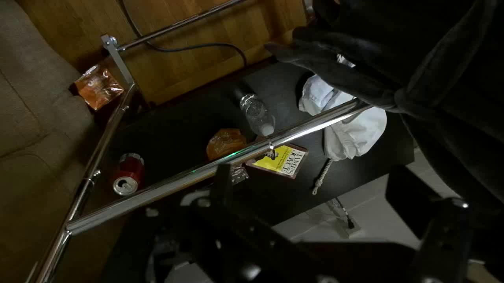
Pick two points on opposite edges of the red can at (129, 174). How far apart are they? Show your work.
Actual size ≈ 6.5 cm
Endpoints: (117, 170), (143, 179)
Size in the image = √((143 - 117)² + (179 - 170)²) = 28 px
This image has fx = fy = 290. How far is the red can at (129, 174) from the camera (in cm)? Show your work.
Distance from the camera = focal length × actual size / size in the image = 290 × 6.5 / 28 = 67.3 cm
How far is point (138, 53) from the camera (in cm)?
109.6
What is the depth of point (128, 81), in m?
1.02
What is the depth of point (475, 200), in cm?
30.6
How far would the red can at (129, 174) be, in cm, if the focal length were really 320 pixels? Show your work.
Distance from the camera = focal length × actual size / size in the image = 320 × 6.5 / 28 = 74.3 cm
